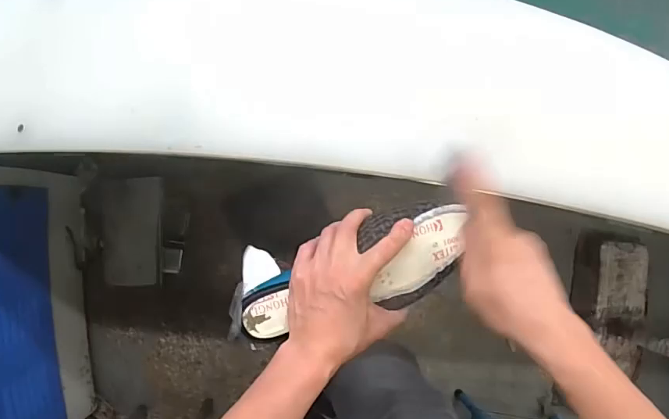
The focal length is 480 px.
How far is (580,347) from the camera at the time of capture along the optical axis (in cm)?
33.3

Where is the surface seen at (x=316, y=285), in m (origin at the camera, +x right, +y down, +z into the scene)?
(-0.016, 0.068, 0.429)

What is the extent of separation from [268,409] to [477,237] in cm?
22.3

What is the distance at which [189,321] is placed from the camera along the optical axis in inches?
48.81

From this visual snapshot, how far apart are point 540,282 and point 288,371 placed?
22.4 cm

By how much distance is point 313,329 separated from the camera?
0.421 meters

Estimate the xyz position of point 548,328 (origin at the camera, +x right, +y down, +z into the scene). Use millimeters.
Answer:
(168, 90, 342)

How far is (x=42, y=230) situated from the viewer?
979 mm

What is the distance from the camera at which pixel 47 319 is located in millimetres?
963

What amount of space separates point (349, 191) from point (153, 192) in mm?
514

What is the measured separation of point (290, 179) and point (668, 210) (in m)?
0.924

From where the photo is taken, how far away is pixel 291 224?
1.270 meters

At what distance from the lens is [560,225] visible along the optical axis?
1.356m

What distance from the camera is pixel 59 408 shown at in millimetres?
947

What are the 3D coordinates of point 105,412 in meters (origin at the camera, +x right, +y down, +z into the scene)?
(-0.676, 0.534, 1.172)

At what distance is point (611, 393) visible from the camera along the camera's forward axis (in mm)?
309
